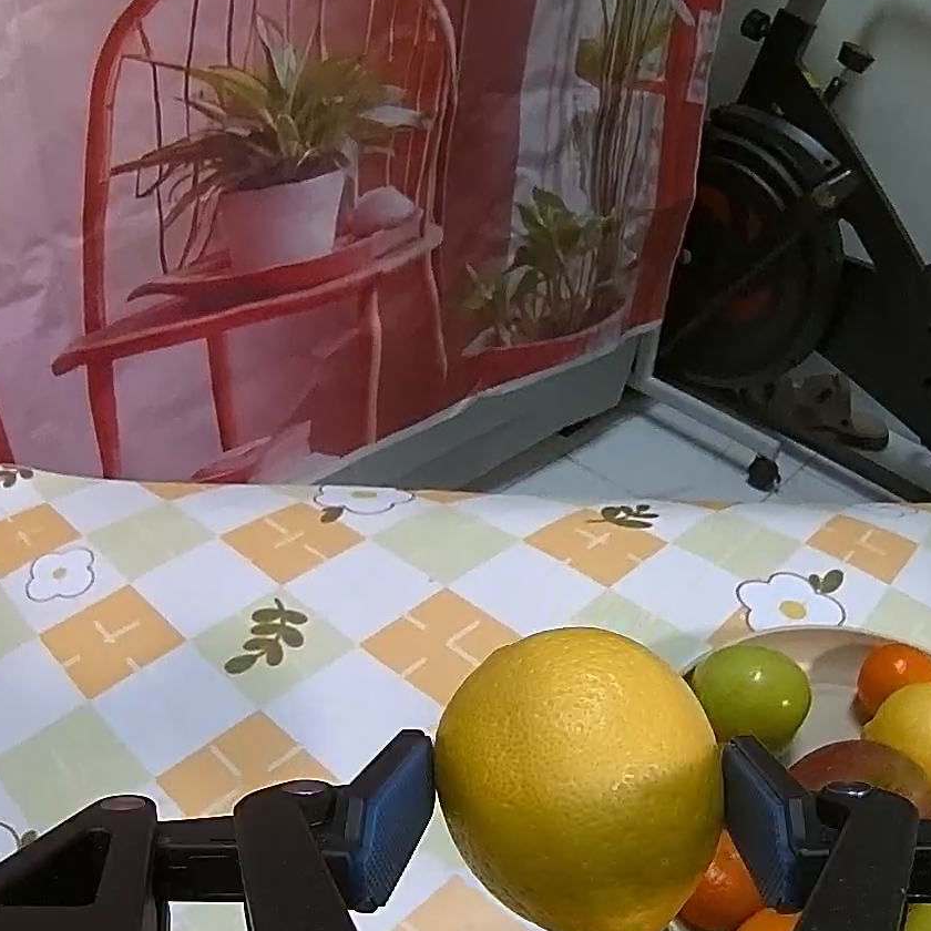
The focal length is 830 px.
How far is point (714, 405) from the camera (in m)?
1.438
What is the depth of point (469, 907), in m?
0.273
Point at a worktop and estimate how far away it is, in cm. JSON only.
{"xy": [170, 626], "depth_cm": 35.5}
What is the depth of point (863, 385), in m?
1.323
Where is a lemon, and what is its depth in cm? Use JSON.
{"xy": [580, 793], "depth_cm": 12.9}
